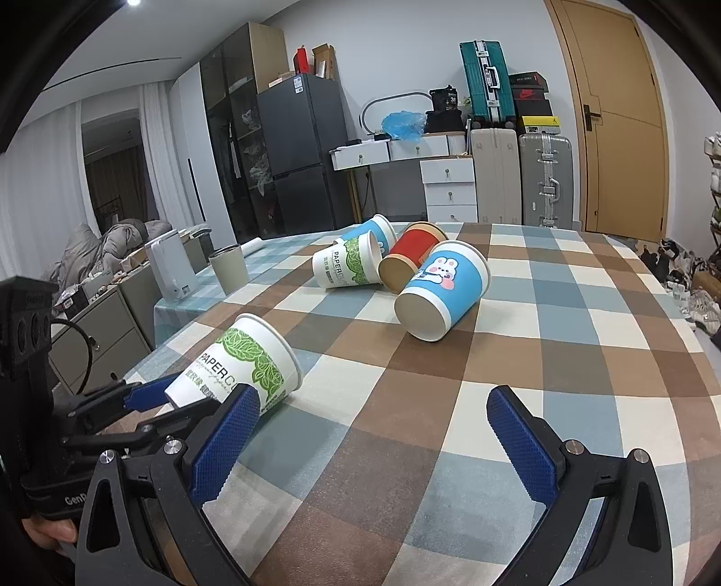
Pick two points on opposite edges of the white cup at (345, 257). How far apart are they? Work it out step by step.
Actual span ≈ 5.9 cm
Endpoints: (344, 240), (349, 286)
Apparent span = √((349 − 344)² + (286 − 240)²) = 46 px
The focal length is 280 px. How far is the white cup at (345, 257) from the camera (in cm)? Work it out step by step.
Depth = focal length × actual span / apparent span = 280 × 5.9 / 46 = 35.9 cm
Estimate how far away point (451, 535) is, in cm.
10.5
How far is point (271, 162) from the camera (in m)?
1.933
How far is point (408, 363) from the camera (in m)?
0.231
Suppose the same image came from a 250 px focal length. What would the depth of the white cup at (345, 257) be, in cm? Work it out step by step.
Depth = focal length × actual span / apparent span = 250 × 5.9 / 46 = 32.1 cm
